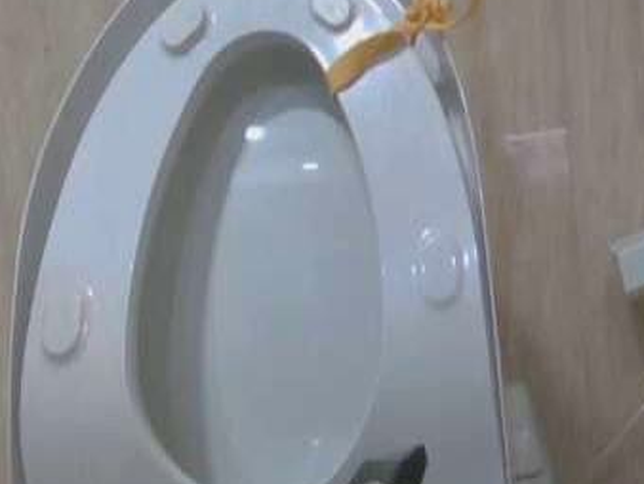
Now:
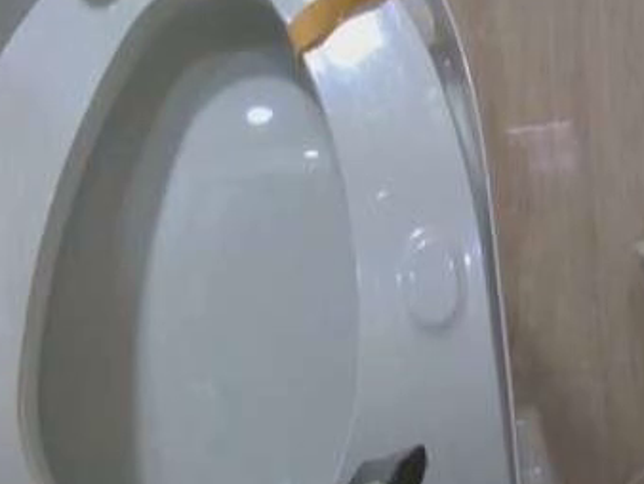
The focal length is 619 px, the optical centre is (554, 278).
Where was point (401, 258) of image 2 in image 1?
[414, 253]
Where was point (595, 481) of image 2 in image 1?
[576, 446]
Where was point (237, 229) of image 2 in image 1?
[283, 230]
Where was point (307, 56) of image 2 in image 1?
[341, 95]
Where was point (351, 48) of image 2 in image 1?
[375, 90]
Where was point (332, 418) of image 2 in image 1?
[359, 379]
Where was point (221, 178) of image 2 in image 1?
[270, 189]
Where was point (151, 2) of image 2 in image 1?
[218, 52]
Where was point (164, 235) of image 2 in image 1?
[226, 234]
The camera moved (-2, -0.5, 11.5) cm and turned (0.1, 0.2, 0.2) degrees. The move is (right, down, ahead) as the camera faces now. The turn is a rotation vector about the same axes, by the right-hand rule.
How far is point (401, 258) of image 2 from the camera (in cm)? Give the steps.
Match in image 1: (414, 253)
Lens distortion: small
With the camera's turn undone = (414, 253) rotated by (-0.1, -0.2, -0.2) degrees = (412, 255)
Disparity in x = 412 - 401 = 11 px
Pixels from centre = 412 - 554 = -142 px
Depth = (focal length * move right - pixels from centre * move ahead) / disparity = (619 * (-2) - (-142) * 11.5) / 11 = (-1238 - (-1633)) / 11 = 395 / 11 = 35.9 cm
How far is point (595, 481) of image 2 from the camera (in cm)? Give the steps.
Match in image 1: (576, 446)
Lens distortion: small, but non-square pixels can throw off triangulation
Depth: about 69.3 cm
